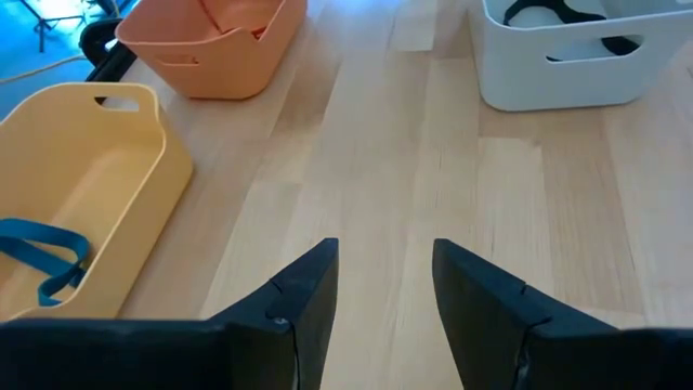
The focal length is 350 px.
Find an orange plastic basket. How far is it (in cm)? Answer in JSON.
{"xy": [210, 42], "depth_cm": 29.6}
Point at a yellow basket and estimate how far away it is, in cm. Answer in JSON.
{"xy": [97, 164], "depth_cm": 34.7}
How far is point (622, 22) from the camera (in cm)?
21.4
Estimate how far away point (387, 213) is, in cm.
26.3
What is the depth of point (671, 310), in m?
0.20
